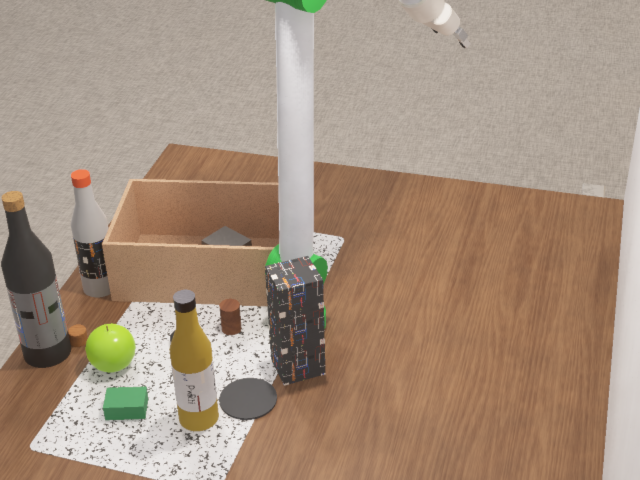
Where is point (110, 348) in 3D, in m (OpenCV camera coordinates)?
(-0.321, 0.166, 1.642)

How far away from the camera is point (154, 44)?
4.339 m

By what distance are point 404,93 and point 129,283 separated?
232.2 cm

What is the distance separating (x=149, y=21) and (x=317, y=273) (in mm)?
3186

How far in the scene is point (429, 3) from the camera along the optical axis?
1.717 metres

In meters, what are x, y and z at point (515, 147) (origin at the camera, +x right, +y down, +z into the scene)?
(0.661, -0.313, 3.624)

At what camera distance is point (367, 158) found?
3588 mm

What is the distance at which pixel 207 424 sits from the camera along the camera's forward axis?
157.6cm

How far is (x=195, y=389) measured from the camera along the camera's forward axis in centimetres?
152.9

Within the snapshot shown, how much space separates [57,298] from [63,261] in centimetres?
154.1

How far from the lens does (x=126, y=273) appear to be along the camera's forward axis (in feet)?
5.882

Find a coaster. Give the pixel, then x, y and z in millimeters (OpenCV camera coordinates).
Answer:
[248,398], at (-109, 241, 1626)

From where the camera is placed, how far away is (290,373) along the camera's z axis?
64.65 inches

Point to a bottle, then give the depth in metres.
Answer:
(89, 236), 1.767 metres

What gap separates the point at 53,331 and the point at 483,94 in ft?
8.440

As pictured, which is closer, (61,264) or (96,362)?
(96,362)

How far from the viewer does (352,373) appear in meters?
1.673

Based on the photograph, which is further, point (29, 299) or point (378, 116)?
point (378, 116)

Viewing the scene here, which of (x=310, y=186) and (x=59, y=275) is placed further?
(x=59, y=275)
